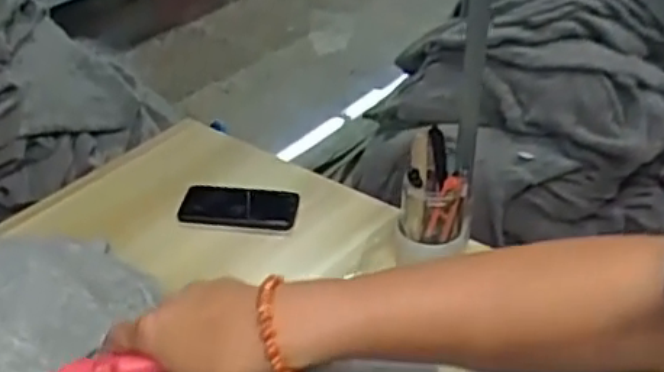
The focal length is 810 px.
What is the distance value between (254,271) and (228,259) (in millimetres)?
37

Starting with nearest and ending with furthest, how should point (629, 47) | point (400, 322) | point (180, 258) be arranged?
point (400, 322) < point (180, 258) < point (629, 47)

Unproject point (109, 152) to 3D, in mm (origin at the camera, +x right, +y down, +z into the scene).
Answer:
(-465, -70, 1658)

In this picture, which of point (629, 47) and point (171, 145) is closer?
point (171, 145)

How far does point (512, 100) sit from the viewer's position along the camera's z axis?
1896 millimetres

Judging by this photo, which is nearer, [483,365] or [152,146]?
[483,365]

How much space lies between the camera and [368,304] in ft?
1.40

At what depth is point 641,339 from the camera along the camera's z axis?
0.43 meters

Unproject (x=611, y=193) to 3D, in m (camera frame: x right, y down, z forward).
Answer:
(0.623, 0.018, 1.907)

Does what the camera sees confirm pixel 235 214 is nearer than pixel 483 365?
No

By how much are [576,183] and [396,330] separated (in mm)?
1507

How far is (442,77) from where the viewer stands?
78.20 inches

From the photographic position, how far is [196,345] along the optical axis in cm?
44.1

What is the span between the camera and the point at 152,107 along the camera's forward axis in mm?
1830

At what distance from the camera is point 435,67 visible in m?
2.03

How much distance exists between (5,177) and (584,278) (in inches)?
50.75

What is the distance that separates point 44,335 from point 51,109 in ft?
2.92

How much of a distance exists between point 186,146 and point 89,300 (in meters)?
0.41

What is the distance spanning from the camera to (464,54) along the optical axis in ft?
6.34

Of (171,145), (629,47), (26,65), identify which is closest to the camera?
(171,145)

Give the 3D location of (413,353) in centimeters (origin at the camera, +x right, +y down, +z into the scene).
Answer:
(4.3, 8.9, 43.5)

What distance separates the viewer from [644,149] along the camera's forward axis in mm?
1857

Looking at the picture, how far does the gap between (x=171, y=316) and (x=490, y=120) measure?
59.76 inches
